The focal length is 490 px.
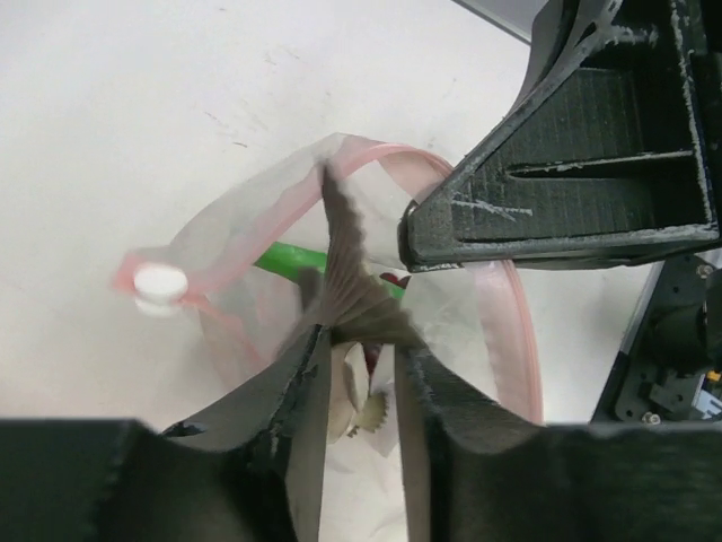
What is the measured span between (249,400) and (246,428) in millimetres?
15

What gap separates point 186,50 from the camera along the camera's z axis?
48.7 centimetres

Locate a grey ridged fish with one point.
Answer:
[348, 277]

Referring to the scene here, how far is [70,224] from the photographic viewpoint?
1.412 feet

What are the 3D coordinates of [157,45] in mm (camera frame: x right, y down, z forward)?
(-203, -223, 484)

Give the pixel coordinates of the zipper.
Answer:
(518,328)

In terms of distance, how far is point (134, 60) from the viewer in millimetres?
477

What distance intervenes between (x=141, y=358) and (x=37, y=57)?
0.311 m

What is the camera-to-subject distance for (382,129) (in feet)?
1.606

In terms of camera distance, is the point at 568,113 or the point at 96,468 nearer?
the point at 96,468

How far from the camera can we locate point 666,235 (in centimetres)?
13.4

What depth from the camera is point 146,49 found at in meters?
0.482

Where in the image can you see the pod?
(290, 258)

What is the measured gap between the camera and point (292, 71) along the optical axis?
0.495m

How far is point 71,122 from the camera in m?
0.453

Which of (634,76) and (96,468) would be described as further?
(634,76)

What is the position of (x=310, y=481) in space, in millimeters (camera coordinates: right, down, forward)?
(-10, 43, 99)

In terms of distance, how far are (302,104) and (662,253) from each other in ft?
1.315

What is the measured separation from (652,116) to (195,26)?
48.0cm
